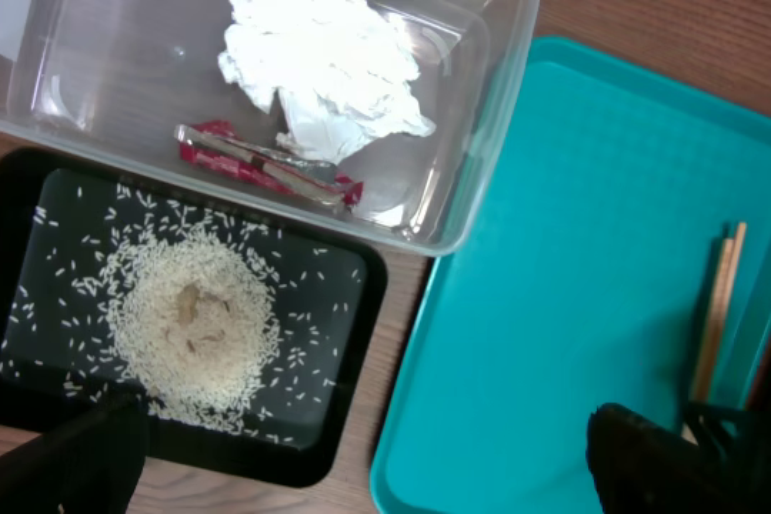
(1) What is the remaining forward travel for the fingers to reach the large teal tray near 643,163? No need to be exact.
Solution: Approx. 31 centimeters.
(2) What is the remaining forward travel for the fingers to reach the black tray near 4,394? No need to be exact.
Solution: Approx. 19 centimeters.
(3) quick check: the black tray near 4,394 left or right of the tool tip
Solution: The black tray near 4,394? left.
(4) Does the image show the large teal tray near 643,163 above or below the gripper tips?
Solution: The large teal tray near 643,163 appears above the gripper tips in the image.
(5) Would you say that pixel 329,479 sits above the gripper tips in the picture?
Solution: No.
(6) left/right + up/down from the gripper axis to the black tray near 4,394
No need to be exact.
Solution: Shift 27 centimeters left and 17 centimeters down.
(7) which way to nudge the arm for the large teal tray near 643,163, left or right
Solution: Confirmed: right.
